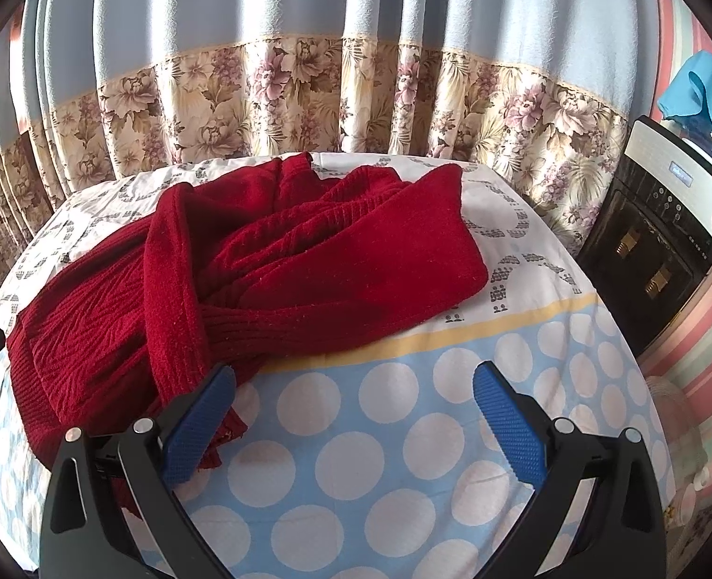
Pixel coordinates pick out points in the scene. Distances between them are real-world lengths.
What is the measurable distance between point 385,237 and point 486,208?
0.244m

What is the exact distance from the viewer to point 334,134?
0.688m

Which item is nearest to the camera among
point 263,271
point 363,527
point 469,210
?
point 363,527

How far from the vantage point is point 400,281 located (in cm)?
25.5

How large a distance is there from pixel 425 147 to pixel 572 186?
38.1cm

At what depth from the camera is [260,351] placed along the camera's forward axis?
19.2 cm

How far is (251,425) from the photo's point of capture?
0.180 m

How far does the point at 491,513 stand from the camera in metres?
0.139

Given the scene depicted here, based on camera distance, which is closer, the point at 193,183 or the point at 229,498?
the point at 229,498

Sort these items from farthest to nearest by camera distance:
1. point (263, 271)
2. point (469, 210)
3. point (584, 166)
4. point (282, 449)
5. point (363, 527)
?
point (584, 166), point (469, 210), point (263, 271), point (282, 449), point (363, 527)

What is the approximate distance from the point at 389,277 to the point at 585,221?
0.638 m

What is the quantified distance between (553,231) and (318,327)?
0.694m

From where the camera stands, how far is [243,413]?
186 millimetres

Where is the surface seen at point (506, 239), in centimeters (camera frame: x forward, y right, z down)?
(35.4, 20.6, -6.8)

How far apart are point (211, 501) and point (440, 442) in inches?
6.47

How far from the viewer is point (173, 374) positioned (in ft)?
0.473

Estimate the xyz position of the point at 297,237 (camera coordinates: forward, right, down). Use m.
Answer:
(0.257, -0.053, -0.047)

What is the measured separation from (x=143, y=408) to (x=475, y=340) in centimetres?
27.5

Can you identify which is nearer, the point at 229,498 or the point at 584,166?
the point at 229,498

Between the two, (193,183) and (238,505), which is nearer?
(238,505)

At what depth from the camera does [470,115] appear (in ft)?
1.955

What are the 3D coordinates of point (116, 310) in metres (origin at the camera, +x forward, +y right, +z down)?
(0.223, -0.247, 0.023)

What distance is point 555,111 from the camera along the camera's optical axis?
0.445 metres
